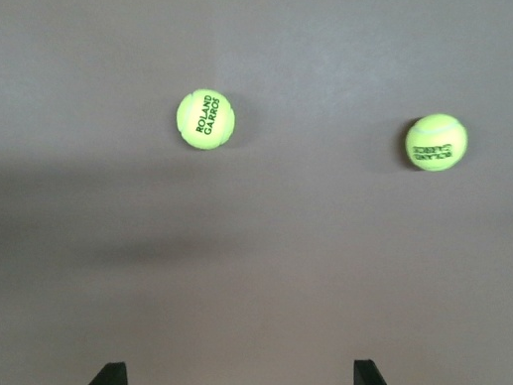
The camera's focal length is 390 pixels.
How far is the yellow-green tennis ball at pixel (437, 139) from me, looking through this camera?
A. 25.5 cm
B. 8.2 cm
C. 44.8 cm
D. 14.5 cm
=> C
How wide does the yellow-green tennis ball at pixel (437, 139) measure?
A. 3.3 cm
B. 6.8 cm
C. 1.6 cm
D. 13.9 cm
=> B
